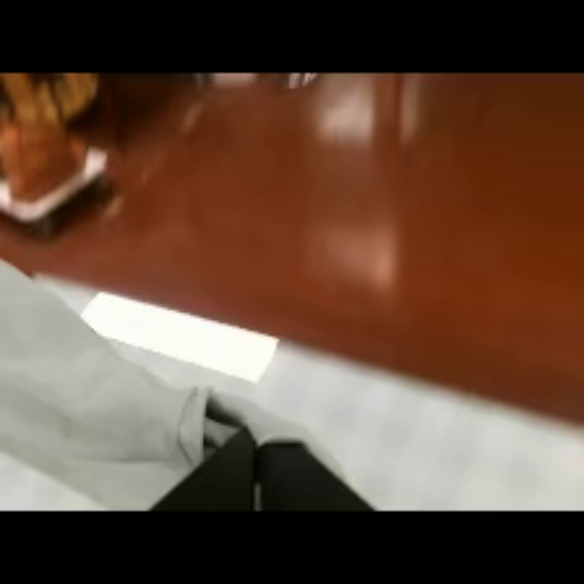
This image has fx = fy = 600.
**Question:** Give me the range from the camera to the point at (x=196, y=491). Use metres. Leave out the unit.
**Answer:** 0.139

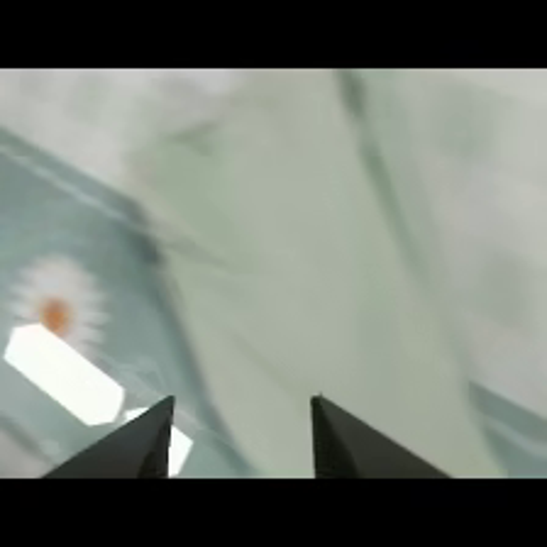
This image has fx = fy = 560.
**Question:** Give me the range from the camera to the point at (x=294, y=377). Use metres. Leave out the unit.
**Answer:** 0.429

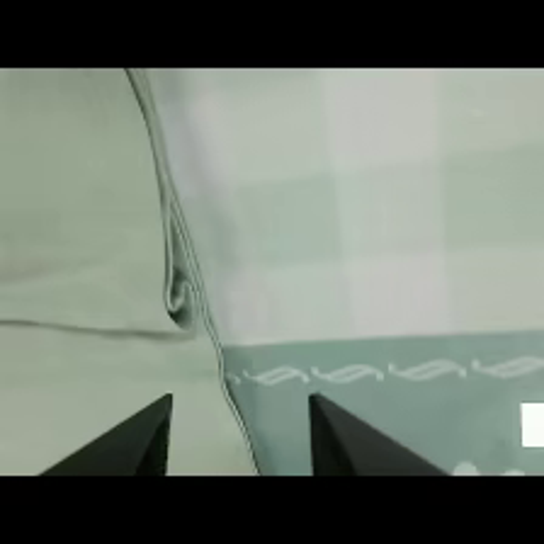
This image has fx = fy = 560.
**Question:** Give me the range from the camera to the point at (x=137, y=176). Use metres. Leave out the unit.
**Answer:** 0.287

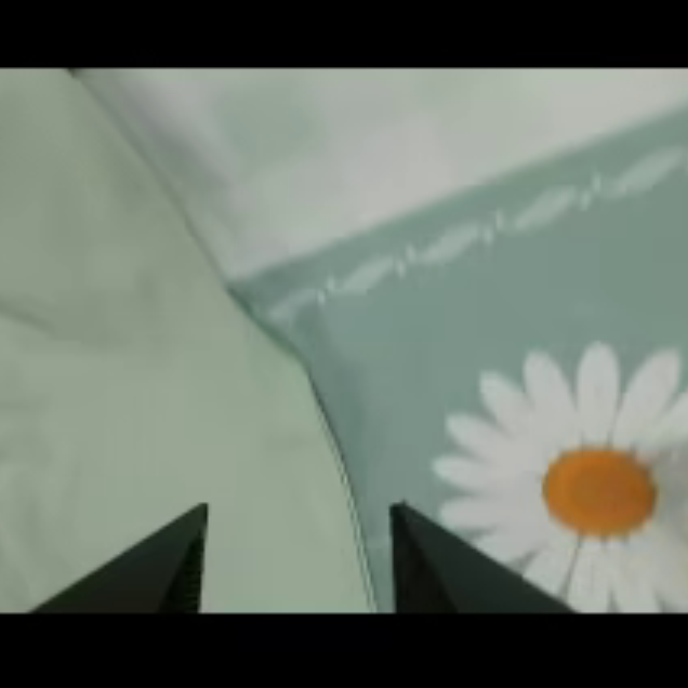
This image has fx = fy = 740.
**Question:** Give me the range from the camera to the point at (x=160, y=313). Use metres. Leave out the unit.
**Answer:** 0.364

